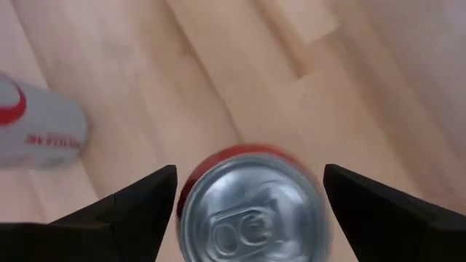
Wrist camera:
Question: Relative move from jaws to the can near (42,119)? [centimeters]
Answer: 13.8 cm left / 0.8 cm up / 5.5 cm forward.

